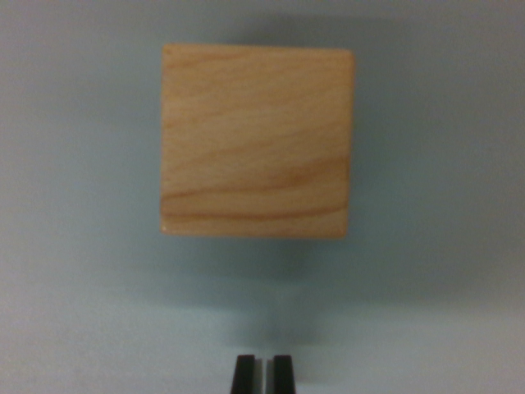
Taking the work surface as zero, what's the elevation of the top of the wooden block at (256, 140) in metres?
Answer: 0.039 m.
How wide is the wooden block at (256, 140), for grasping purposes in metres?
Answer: 0.044 m.
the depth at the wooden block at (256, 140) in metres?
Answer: 0.118 m.
